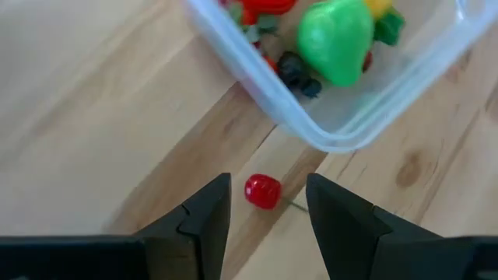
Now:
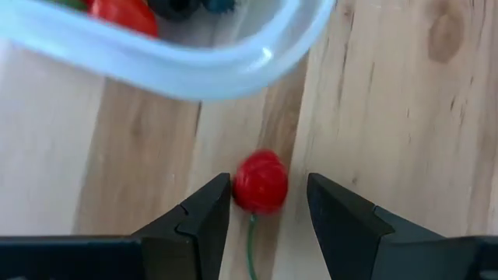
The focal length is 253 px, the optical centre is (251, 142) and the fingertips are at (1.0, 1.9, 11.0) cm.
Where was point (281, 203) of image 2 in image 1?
[272, 208]
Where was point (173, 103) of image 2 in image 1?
[256, 121]
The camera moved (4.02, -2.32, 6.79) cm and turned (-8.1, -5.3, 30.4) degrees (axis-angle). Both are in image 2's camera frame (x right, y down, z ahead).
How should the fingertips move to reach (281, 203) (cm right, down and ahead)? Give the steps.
Match in image 1: (272, 208)
Lens distortion: small
Corrected for the turn = (272, 208) rotated by (8.1, 5.3, -30.4) degrees = (315, 148)
Disparity in y = 148 - 203 = -55 px
Pixels from centre = 148 - 142 = 6 px
Depth = (focal length · move down - pixels from centre · move ahead) / disparity = (253 · (-2.32) - 6 · 6.79) / (-55) = (-586.96 - 40.74) / (-55) = -627.7 / (-55) = 11.4 cm
Right of the camera = (x - centre x) · depth / focal length = (281 - 251) · 11.4 / 253 = 1.4 cm
Down from the camera = (y - centre y) · depth / focal length = (203 - 142) · 11.4 / 253 = 2.7 cm
Offset = (right, down, depth) - fingertips = (1.4, 2.7, 11.4) - (1.0, 1.9, 11.0) = (0.4, 0.8, 0.4) cm
Between the fingers? yes
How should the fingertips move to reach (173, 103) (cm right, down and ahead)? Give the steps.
Match in image 1: (256, 121)
Lens distortion: small
Corrected for the turn = (256, 121) rotated by (8.1, 5.3, -30.4) degrees = (258, 80)
Disparity in x = 258 - 173 = 85 px
Pixels from centre = 258 - 251 = 7 px
Depth = (focal length · move right - pixels from centre · move ahead) / disparity = (253 · 4.02 - 7 · 6.79) / 85 = (1017.06 - 47.53) / 85 = 969.53 / 85 = 11.4 cm
Right of the camera = (x - centre x) · depth / focal length = (173 - 251) · 11.4 / 253 = -3.5 cm
Down from the camera = (y - centre y) · depth / focal length = (103 - 142) · 11.4 / 253 = -1.8 cm
Offset = (right, down, depth) - fingertips = (-3.5, -1.8, 11.4) - (1.0, 1.9, 11.0) = (-4.5, -3.7, 0.4) cm
Between the fingers? no
